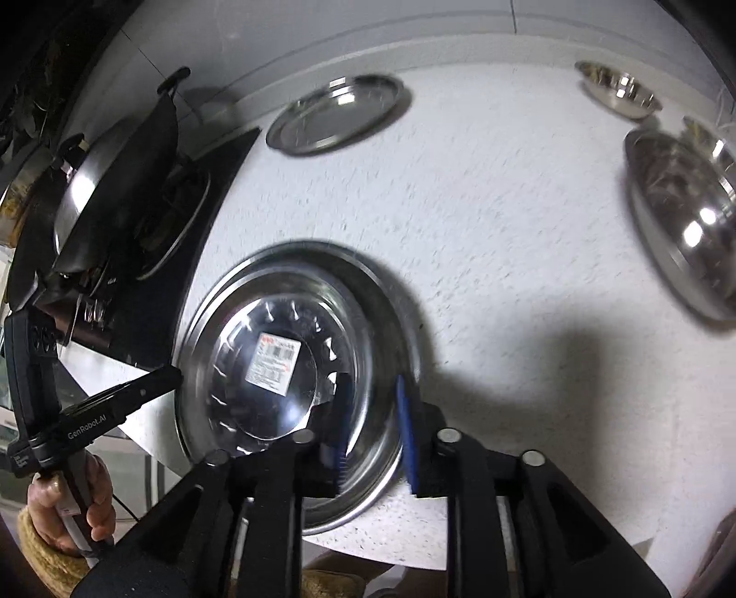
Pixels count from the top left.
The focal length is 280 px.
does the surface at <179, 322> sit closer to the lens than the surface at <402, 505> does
no
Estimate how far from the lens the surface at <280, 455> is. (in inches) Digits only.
2.8
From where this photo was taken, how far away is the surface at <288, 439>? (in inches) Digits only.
3.1
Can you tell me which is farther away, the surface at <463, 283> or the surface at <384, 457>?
surface at <463, 283>
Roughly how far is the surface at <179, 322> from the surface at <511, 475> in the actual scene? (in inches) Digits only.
12.1
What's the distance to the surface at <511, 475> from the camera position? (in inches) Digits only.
2.5
